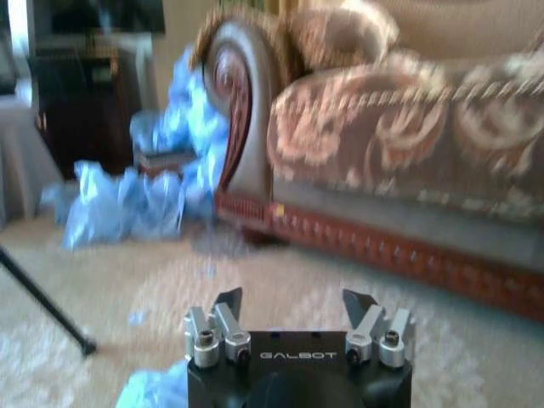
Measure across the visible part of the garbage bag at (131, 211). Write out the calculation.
Physical size ≈ 42.8 cm
Edge pixels: (73, 204), (180, 218)
Size in the image = √((180 - 73)² + (218 - 204)²) = 108 px
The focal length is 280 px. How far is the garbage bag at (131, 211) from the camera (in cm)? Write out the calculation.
Distance = focal length · physical size / size in the image = 280 · 42.8 / 108 = 111.0 cm
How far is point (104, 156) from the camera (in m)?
1.86
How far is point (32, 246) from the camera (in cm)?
111.8
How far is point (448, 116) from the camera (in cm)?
55.2
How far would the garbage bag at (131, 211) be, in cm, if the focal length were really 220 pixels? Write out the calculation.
Distance = focal length · physical size / size in the image = 220 · 42.8 / 108 = 87.2 cm
